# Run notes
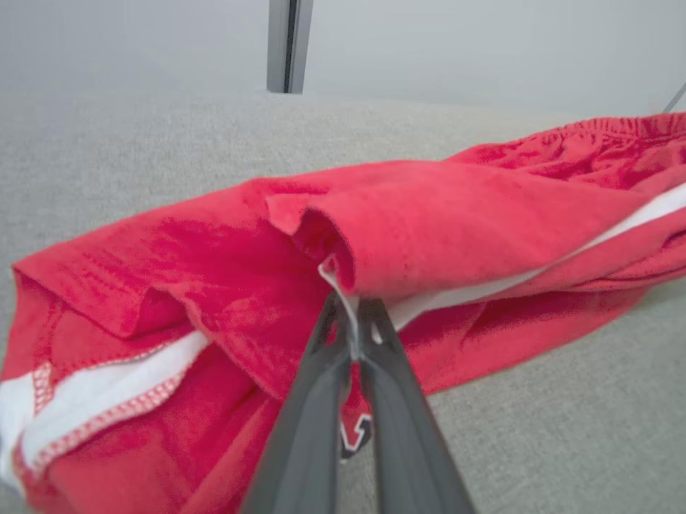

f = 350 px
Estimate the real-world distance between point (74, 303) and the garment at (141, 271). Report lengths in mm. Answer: Approximately 23 mm.
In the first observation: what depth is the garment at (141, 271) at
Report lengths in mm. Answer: Depth: 131 mm.
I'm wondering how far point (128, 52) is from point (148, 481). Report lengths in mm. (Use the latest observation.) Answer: About 616 mm, straight-line.
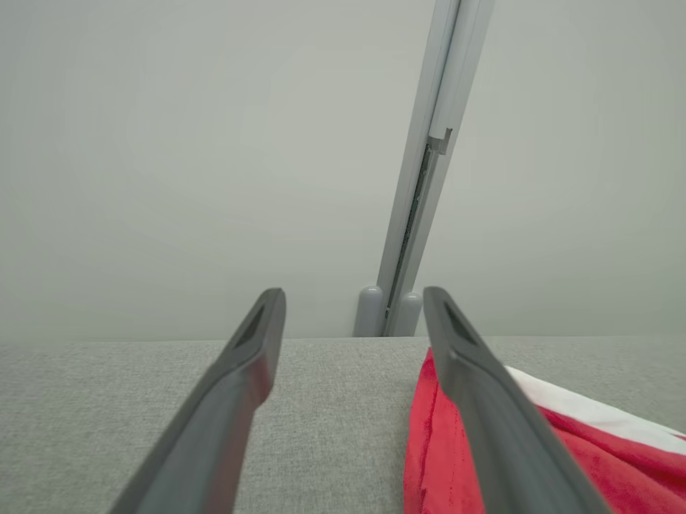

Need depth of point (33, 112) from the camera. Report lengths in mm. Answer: I'd say 416 mm.
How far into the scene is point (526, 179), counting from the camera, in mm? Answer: 528 mm.
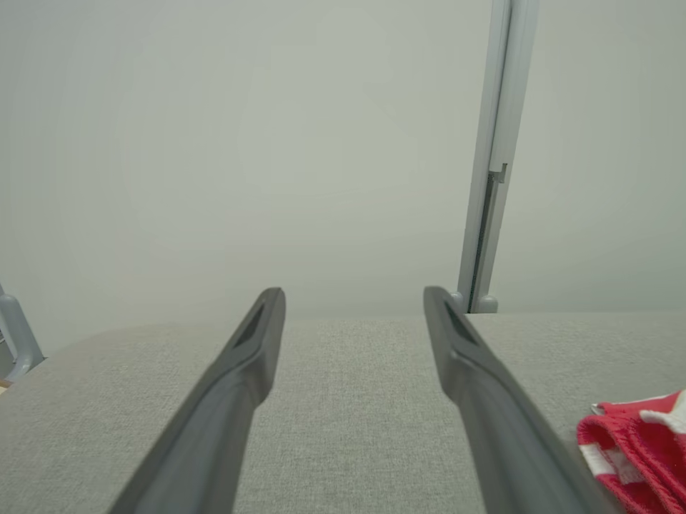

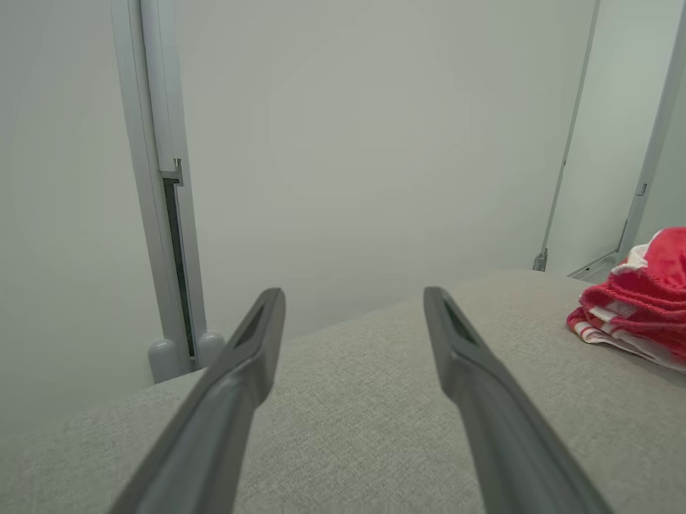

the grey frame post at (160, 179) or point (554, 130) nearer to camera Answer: The grey frame post at (160, 179) is nearer.
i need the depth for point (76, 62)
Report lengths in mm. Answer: Roughly 406 mm from the viewpoint.
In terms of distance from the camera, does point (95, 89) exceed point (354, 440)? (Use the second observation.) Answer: Yes.
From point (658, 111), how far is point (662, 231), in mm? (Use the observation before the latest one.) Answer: They're about 232 mm apart.
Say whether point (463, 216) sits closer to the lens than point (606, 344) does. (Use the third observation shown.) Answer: No.
